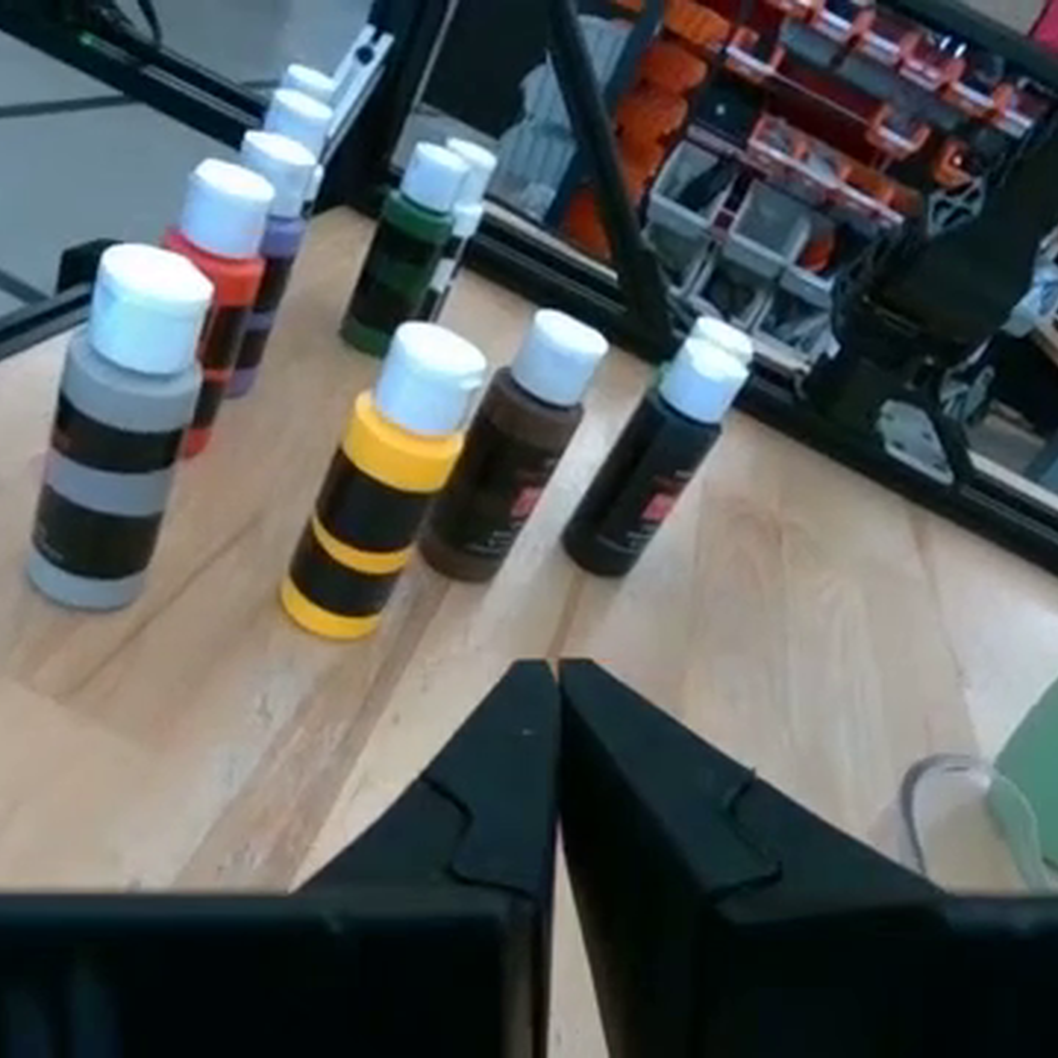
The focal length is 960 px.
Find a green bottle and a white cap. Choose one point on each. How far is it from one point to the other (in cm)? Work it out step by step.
Green bottle: pixel (415, 216), depth ~ 43.9 cm
White cap: pixel (148, 310), depth ~ 22.3 cm
Offset across the image ~ 10.8 cm
Depth offset = 43.9 - 22.3 = 21.6 cm
Straight-line distance = sqrt(offset across the image**2 + depth offset**2) = sqrt(10.8**2 + 21.6**2) = 24.1 cm
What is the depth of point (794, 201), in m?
2.124
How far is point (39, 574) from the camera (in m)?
0.263
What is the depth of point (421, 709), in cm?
29.1
